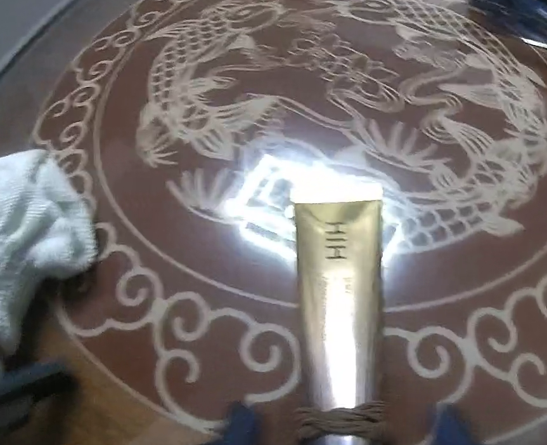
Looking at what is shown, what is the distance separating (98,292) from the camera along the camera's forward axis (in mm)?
170

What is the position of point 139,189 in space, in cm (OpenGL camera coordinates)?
(-6.9, 1.9, -19.3)

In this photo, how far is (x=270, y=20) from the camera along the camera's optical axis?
241mm

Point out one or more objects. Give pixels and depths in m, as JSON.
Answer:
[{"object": "glove", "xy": [18, 243], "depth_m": 0.146}]

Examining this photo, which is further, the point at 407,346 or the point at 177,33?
the point at 177,33

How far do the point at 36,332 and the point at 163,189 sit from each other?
0.097 m

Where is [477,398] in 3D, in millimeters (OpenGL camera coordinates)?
(73, -61, -115)

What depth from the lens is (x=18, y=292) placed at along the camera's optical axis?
0.150m

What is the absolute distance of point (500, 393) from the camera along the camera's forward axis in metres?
0.114

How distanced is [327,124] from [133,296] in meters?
0.119

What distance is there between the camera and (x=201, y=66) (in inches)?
9.04

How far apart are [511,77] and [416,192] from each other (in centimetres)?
10.6

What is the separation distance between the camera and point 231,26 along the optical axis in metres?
0.247

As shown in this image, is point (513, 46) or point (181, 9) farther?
point (181, 9)

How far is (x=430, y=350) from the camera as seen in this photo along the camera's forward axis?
5.03 inches

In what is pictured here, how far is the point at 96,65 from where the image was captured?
10.55 inches

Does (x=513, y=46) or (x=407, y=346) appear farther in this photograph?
(x=513, y=46)

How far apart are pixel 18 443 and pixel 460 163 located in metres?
0.256
